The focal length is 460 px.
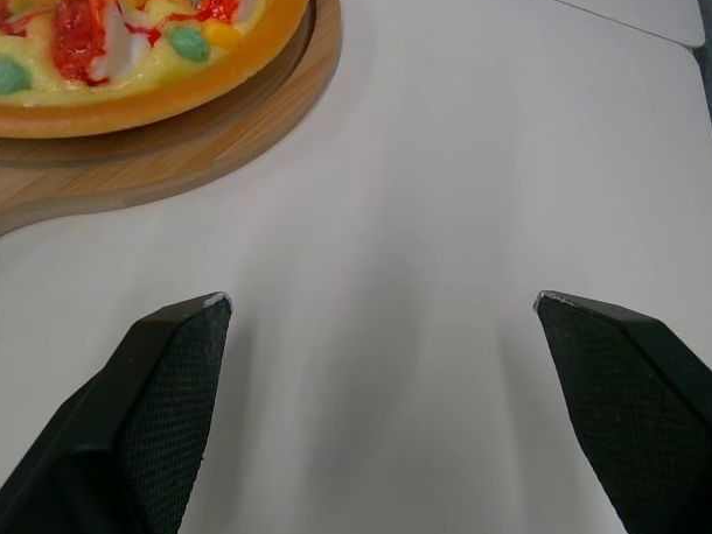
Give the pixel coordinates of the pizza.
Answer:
(92, 41)

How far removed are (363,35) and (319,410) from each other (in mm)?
160

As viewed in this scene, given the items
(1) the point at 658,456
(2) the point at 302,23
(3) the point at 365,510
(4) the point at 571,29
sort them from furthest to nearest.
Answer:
1. (4) the point at 571,29
2. (2) the point at 302,23
3. (3) the point at 365,510
4. (1) the point at 658,456

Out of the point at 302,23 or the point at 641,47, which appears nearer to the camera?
the point at 302,23

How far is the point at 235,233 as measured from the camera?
0.467 ft

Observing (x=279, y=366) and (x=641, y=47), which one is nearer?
(x=279, y=366)

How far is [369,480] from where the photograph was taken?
0.389 ft

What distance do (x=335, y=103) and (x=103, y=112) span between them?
8.5 cm

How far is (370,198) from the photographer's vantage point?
0.526 feet

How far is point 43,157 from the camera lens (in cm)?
12.8

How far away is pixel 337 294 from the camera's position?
0.141m

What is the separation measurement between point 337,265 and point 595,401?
83 mm

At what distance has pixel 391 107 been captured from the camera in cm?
18.3

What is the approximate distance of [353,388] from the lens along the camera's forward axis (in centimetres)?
12.9

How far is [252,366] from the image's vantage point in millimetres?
125

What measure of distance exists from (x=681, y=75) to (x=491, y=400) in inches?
8.90

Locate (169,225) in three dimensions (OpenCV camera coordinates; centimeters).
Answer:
(-5.7, -1.3, 13.9)

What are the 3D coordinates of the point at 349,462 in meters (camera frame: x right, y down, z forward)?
(-0.002, 0.051, 0.119)
